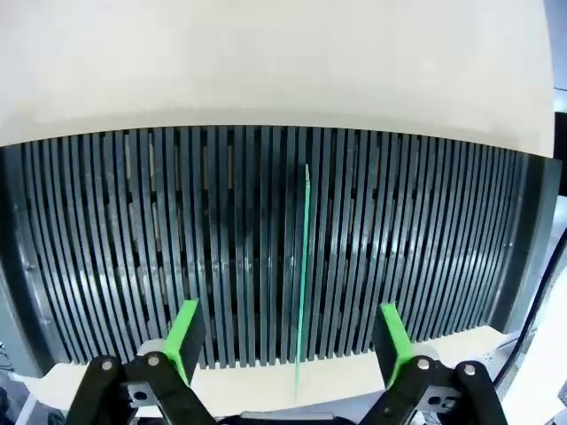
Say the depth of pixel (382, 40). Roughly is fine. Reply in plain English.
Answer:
Looking through the camera, pixel (382, 40) is about 20 cm away.
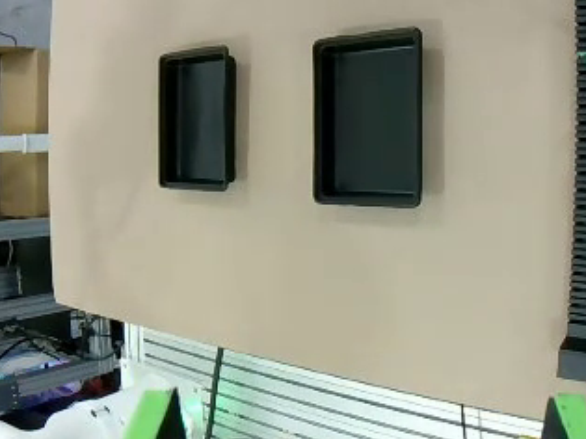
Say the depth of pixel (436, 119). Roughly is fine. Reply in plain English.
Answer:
Looking through the camera, pixel (436, 119) is about 69 cm away.
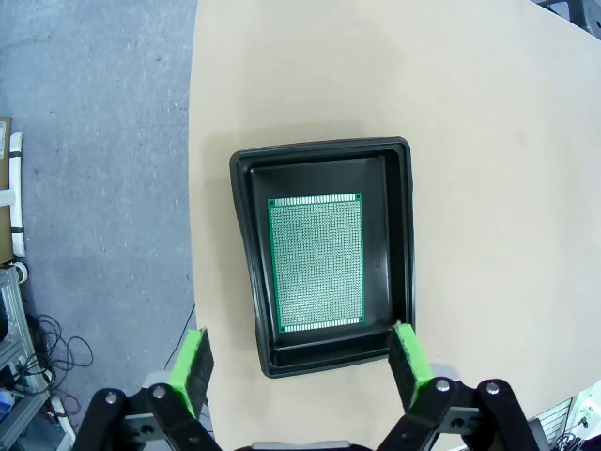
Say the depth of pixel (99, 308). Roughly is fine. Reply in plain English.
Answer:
Looking through the camera, pixel (99, 308) is about 111 cm away.
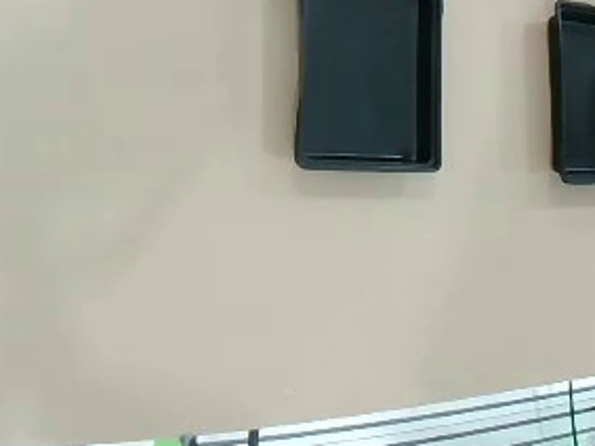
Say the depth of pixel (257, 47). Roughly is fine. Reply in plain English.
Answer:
Looking through the camera, pixel (257, 47) is about 64 cm away.
